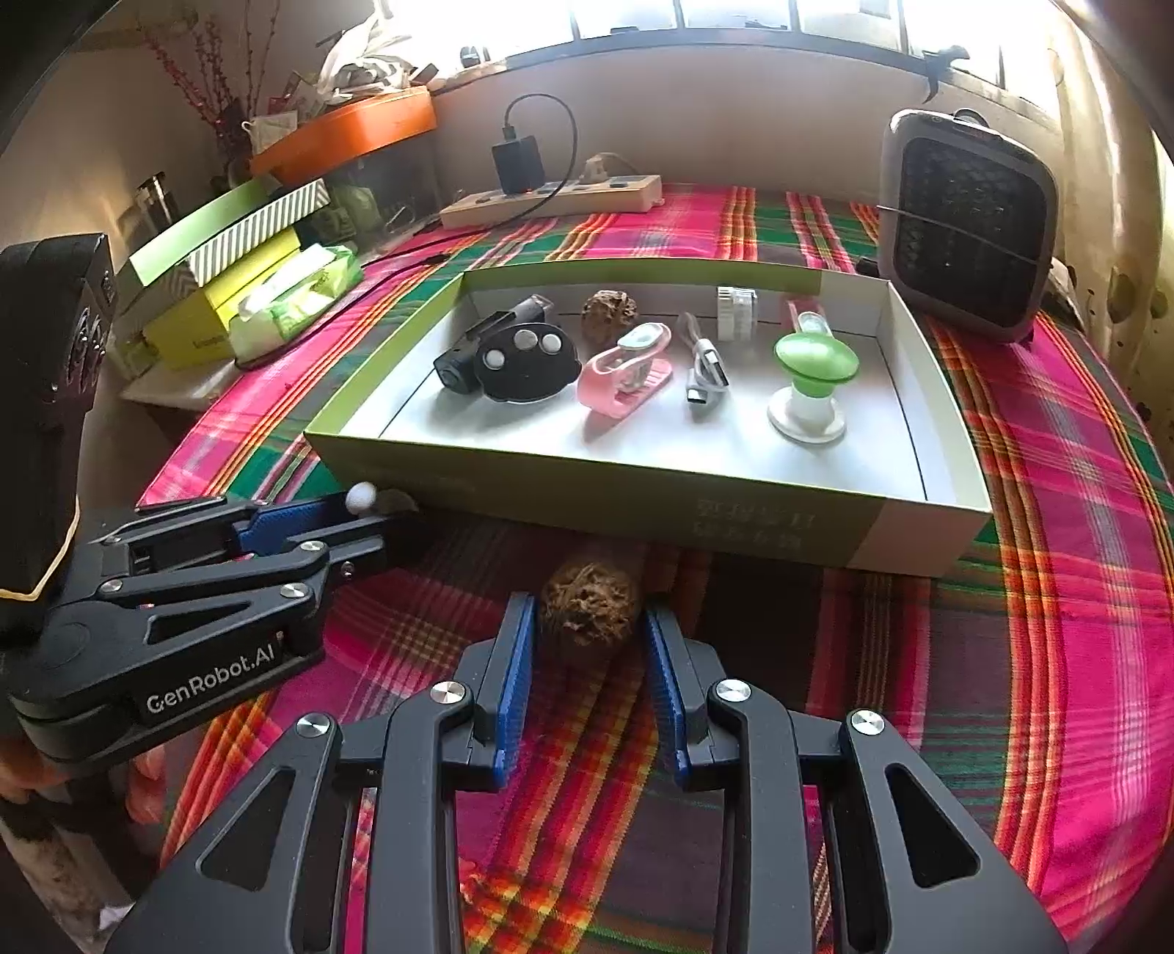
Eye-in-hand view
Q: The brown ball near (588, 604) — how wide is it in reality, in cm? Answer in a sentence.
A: Width-wise, the brown ball near (588, 604) comes in at 2.5cm.
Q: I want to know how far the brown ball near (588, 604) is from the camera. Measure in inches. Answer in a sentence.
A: Measured from the camera, the brown ball near (588, 604) is 4.3in away.
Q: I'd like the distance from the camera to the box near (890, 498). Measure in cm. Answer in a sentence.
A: The box near (890, 498) appears at a camera distance of 9.6cm.
